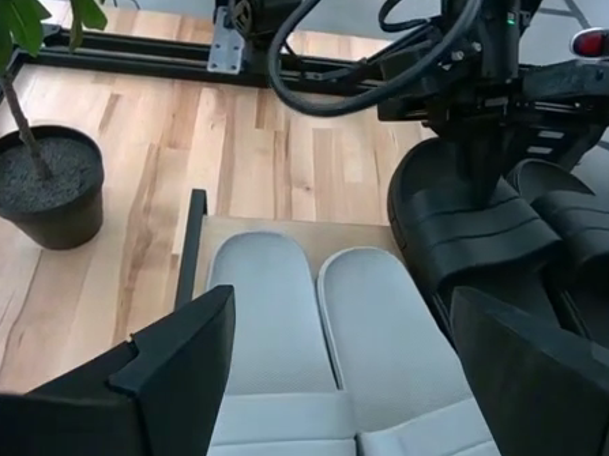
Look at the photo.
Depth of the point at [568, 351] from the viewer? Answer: 2.8 inches
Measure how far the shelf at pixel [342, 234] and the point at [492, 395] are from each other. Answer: 12.2 inches
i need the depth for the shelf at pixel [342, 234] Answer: 15.6 inches
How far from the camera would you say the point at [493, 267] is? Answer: 13.2 inches
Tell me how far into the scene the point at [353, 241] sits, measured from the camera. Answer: 15.5 inches
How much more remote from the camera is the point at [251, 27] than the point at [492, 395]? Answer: 21.5 inches
